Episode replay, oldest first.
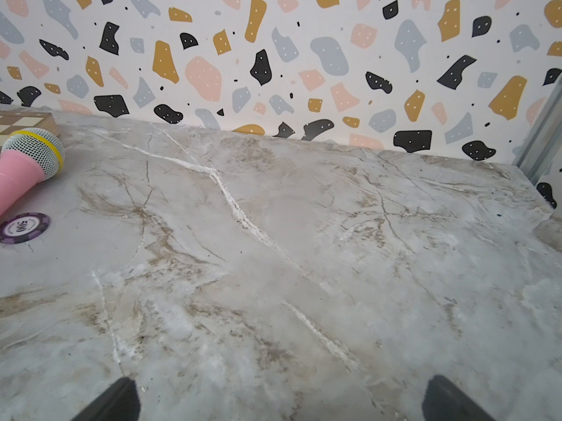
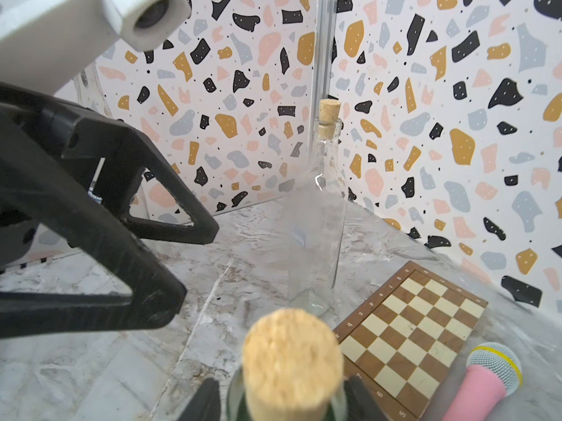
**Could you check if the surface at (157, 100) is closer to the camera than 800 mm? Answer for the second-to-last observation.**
Yes

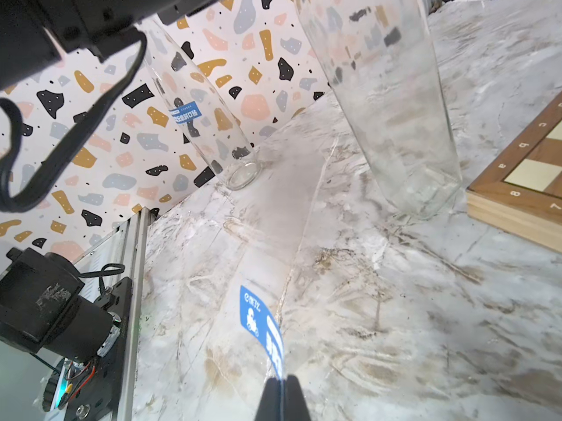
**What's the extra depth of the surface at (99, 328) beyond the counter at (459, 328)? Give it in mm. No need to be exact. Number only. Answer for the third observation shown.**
158

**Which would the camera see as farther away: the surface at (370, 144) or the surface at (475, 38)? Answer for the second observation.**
surface at (370, 144)

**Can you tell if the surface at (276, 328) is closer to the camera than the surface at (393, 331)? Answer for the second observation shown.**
Yes

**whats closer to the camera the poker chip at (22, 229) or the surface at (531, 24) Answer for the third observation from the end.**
poker chip at (22, 229)

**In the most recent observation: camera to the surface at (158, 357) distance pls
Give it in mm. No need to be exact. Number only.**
328

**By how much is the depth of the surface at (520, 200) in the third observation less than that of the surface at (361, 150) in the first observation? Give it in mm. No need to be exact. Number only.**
221

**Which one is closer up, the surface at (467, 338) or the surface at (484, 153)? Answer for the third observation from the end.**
surface at (467, 338)

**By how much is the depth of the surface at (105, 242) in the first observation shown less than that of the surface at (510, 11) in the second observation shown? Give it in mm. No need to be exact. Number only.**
166

